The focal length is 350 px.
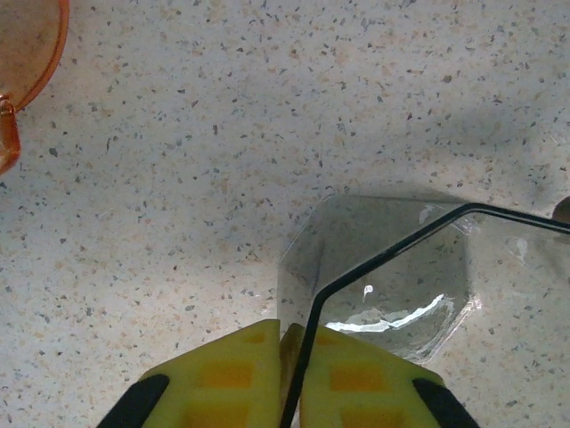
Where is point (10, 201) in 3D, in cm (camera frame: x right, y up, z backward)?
(-12.4, 0.6, -15.5)

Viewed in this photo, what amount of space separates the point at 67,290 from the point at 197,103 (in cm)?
10.5

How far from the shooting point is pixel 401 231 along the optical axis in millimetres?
158

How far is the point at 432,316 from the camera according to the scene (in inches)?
6.39

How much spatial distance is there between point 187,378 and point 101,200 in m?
0.118

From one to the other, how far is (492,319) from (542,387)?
0.043 meters

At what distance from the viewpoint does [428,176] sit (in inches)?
6.11

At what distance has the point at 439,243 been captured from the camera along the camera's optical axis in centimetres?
15.9

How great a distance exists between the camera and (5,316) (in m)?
0.161

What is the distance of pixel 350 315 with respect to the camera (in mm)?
162

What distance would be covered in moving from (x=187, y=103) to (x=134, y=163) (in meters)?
0.035

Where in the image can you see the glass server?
(392, 267)

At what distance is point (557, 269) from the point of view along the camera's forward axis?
0.161m

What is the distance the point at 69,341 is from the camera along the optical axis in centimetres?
16.2

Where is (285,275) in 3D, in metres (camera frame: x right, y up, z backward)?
(0.000, -0.029, -0.160)
